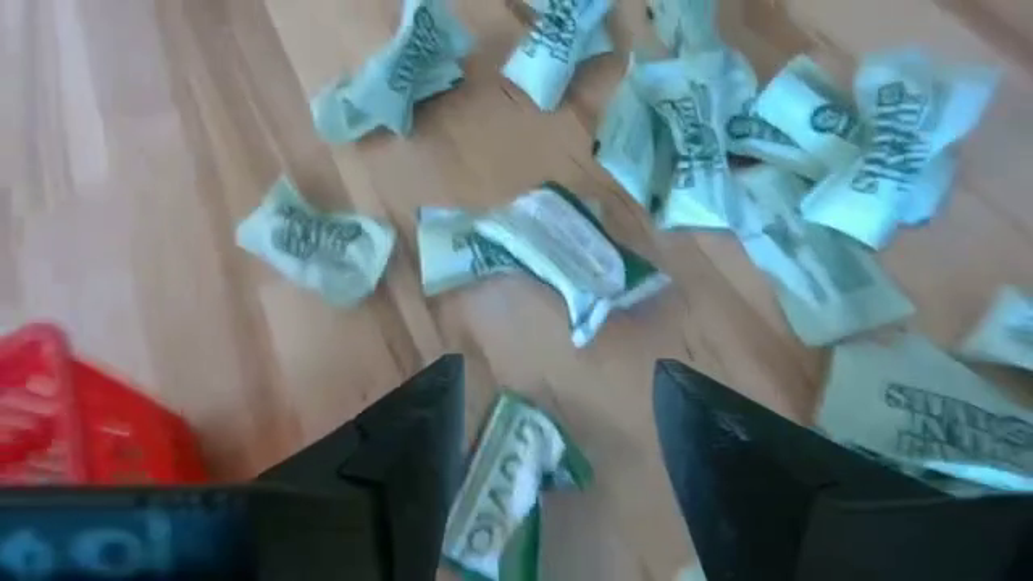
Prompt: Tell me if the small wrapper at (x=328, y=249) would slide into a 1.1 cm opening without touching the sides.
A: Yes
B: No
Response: B: No

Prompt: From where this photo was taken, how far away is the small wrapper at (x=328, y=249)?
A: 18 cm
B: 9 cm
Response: A: 18 cm

